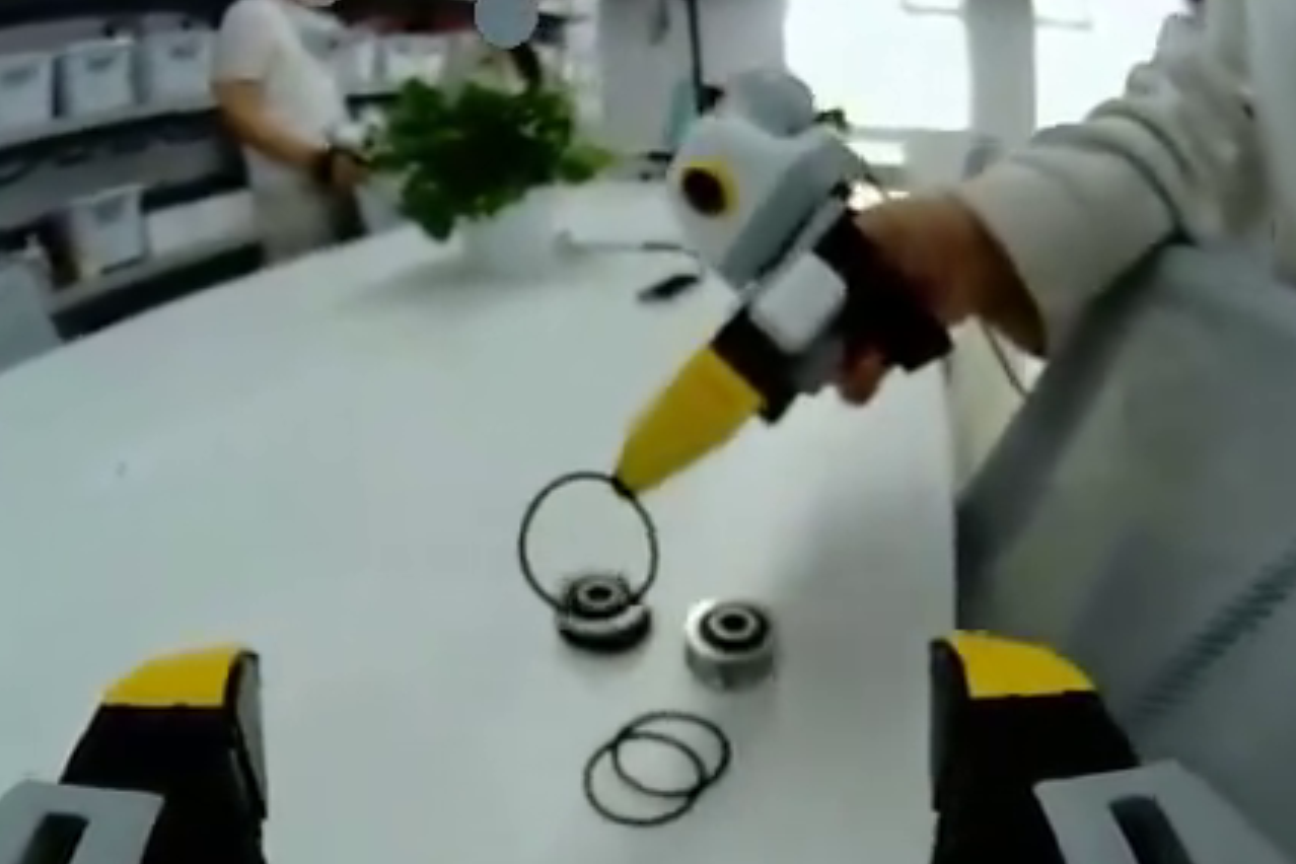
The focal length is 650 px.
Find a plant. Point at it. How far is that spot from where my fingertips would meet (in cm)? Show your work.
Where the fingertips would meet: pixel (603, 657), depth ≈ 11.6 cm
Plant: pixel (470, 147), depth ≈ 84.6 cm
Ahead = object depth − fingertip depth = 84.6 − 11.6 = 73.0 cm
Right of the fingertips ≈ -16.2 cm
Down from the fingertips ≈ -34.2 cm
Straight-line distance = √(ahead² + right² + down²) = √(73.0² + (-16.2)² + (-34.2)²) = 82.2 cm
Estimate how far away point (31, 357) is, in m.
0.861
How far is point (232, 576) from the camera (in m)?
0.319
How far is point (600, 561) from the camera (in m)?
0.331
